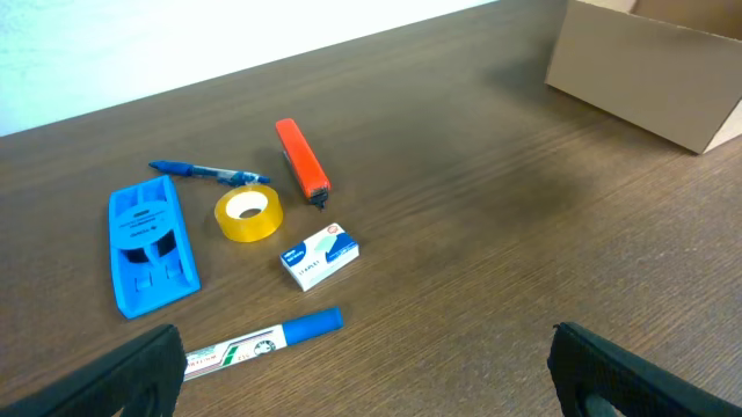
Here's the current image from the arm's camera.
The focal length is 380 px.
(1) Does the yellow tape roll come before or after the image centre in a right-to-left scan?
Solution: after
(2) Reading the photo as a north-up map, which of the blue stapler or the yellow tape roll would you reach first when walking in from its southern edge?
Solution: the blue stapler
(3) To push the yellow tape roll away from the gripper, which side of it should your hand go on, left or right, as seen from the camera?
Solution: right
(4) Which side edge of the image, right or left, would the blue stapler reach if pushed sideways along the longest route out?
Solution: right
(5) If a rail moved the gripper sideways until it reached the blue stapler, would it carry the gripper right or left in the camera image?
Solution: left
